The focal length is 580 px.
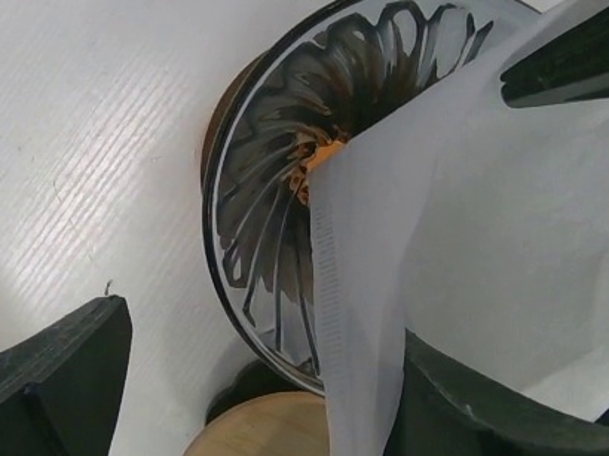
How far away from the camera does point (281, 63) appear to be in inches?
5.18

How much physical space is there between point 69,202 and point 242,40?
0.440 feet

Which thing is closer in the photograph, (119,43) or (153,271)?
(119,43)

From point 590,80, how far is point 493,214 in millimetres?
43

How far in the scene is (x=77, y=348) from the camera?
4.08 inches

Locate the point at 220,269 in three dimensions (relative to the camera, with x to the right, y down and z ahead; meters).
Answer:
(-0.020, 0.010, 0.140)

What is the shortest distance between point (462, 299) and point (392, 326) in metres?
0.038

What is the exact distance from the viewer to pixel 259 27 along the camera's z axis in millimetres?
327

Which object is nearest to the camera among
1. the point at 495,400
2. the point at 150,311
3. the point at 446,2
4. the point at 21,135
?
the point at 495,400

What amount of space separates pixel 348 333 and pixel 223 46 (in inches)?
8.98

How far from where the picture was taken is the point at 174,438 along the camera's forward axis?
358 millimetres

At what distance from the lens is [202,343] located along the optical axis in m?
0.351

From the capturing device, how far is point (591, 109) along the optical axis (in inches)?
5.39

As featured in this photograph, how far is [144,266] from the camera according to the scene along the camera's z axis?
336 mm

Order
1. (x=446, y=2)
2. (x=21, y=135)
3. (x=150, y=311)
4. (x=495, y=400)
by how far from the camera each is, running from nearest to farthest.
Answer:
(x=495, y=400), (x=446, y=2), (x=21, y=135), (x=150, y=311)

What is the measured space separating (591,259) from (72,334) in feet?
0.403

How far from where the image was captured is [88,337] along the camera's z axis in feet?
0.360

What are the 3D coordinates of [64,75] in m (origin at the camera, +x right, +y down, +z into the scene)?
(-0.131, -0.084, 0.309)

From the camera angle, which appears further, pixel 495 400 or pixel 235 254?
pixel 235 254

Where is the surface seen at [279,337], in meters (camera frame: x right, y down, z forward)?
(-0.007, 0.029, 0.154)

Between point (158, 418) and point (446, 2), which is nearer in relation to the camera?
point (446, 2)

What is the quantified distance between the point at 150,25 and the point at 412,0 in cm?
21.7

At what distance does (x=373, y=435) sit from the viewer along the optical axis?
116mm
